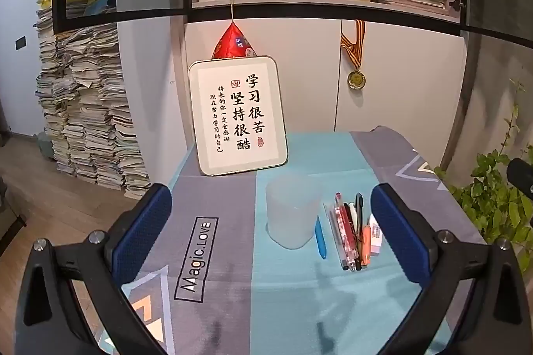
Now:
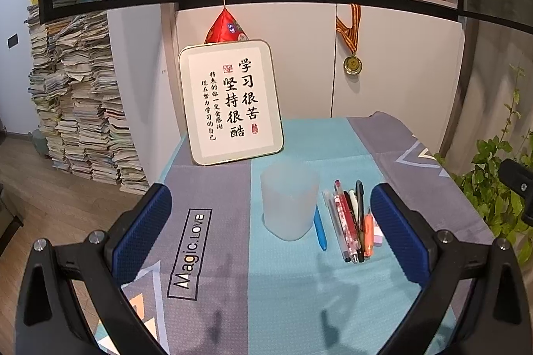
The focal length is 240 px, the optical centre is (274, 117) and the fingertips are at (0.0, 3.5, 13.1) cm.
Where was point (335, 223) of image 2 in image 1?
[335, 234]
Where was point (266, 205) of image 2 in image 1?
[270, 215]
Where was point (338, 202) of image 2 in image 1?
[338, 213]
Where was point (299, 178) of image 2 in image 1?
[303, 189]
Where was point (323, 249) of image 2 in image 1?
[323, 257]
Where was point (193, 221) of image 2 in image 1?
[200, 228]
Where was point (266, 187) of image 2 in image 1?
[270, 197]
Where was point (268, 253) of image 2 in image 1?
[271, 260]
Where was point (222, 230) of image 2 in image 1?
[227, 237]
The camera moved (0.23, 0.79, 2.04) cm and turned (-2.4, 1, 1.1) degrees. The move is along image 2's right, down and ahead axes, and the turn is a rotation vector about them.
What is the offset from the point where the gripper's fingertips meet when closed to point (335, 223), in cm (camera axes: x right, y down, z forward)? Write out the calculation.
In image 1: (335, 234)
Lens distortion: too large to triangulate
Depth ≈ 32.6 cm
Right of the camera ≈ 9.2 cm
Down from the camera ≈ 16.0 cm
Offset = (right, down, depth) − fingertips = (9.2, 16.0, 32.6) − (0.0, 3.5, 13.1) = (9.2, 12.5, 19.5) cm
If I closed now, would that point be between the fingertips? no
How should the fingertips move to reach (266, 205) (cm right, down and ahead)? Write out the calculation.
In image 1: (270, 215)
Lens distortion: small
Without the rotation = (270, 215) rotated by (2.4, -1, -1.1) degrees = (268, 204)
Disparity in x = 268 − 266 = 2 px, too small to triangulate
Depth ≈ 28.3 cm
Right of the camera ≈ -0.9 cm
Down from the camera ≈ 11.0 cm
Offset = (right, down, depth) − fingertips = (-0.9, 11.0, 28.3) − (0.0, 3.5, 13.1) = (-0.9, 7.5, 15.2) cm
If I closed now, would that point be between the fingertips? no
